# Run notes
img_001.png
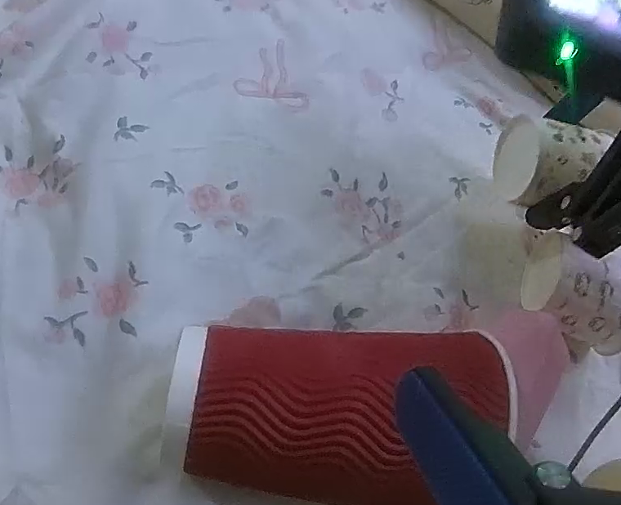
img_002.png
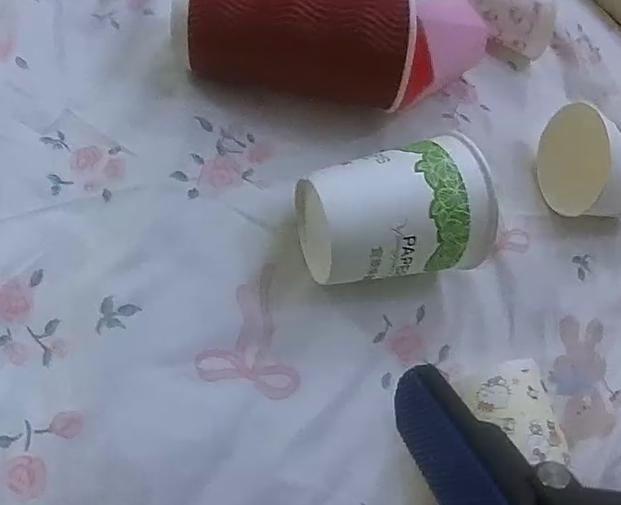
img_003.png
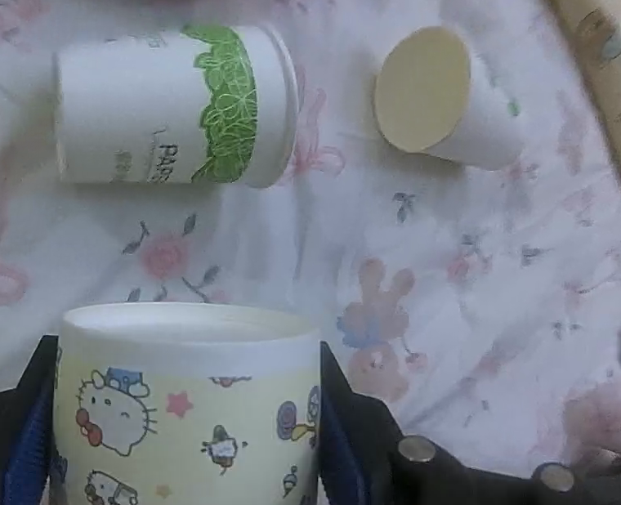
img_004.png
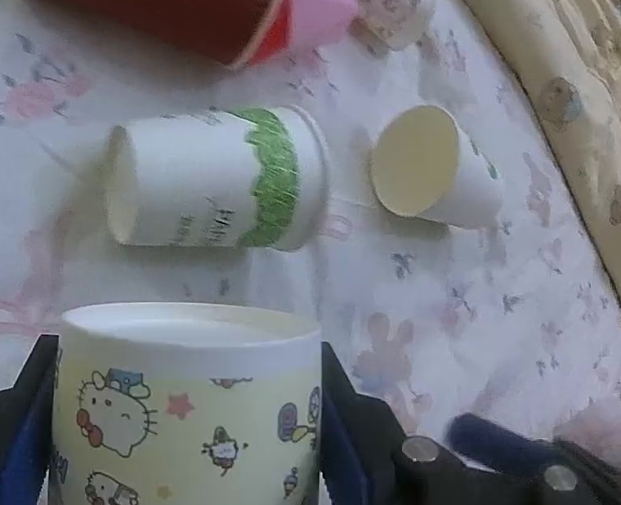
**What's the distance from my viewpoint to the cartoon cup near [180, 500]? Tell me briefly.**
Depth: 7.3 cm.

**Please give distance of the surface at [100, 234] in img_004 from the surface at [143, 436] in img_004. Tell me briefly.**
Approximately 15.8 cm.

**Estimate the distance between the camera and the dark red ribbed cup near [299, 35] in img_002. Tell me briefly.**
It's about 24.5 cm away.

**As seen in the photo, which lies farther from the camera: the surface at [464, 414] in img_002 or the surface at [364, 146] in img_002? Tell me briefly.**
The surface at [364, 146] in img_002 is further.

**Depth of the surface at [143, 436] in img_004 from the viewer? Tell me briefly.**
It's about 7.3 cm away.

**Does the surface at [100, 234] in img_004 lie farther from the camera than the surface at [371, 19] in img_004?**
no

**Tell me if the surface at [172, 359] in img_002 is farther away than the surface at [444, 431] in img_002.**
yes

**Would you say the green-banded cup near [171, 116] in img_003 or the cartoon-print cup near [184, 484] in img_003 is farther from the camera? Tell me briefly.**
The green-banded cup, I'd say.

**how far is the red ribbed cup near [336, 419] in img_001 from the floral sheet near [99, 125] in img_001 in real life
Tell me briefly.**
20.5 cm or so.

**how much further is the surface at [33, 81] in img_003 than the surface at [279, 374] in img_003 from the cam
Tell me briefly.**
9.5 cm farther.

